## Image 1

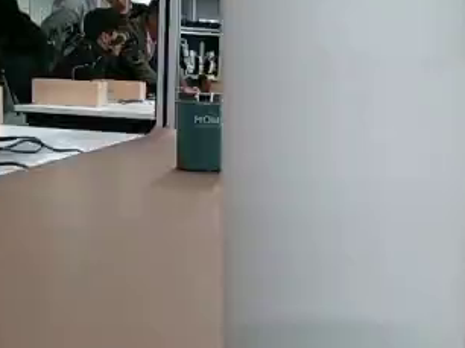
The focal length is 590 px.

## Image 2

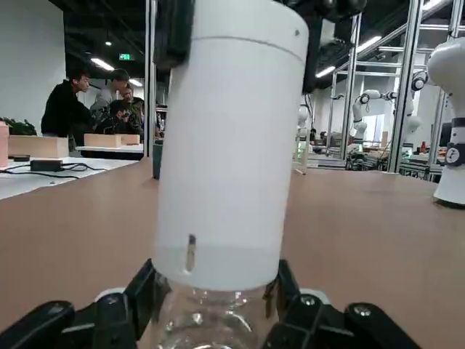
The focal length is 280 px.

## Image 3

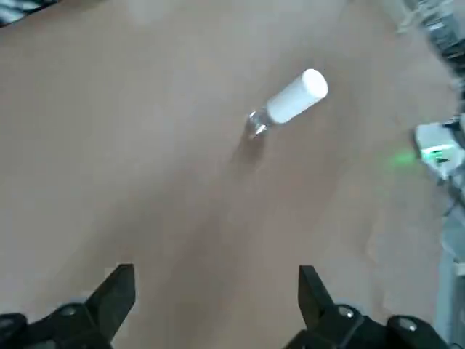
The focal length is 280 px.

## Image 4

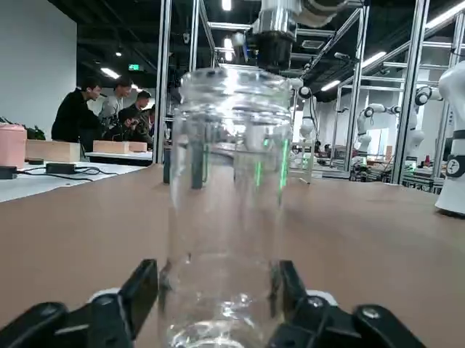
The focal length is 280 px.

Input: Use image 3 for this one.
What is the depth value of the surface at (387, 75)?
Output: 1097 mm.
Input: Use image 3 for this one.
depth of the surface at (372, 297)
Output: 707 mm.
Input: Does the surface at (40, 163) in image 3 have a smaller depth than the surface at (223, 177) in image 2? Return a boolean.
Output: False
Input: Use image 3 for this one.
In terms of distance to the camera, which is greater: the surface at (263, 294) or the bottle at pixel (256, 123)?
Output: The bottle at pixel (256, 123).
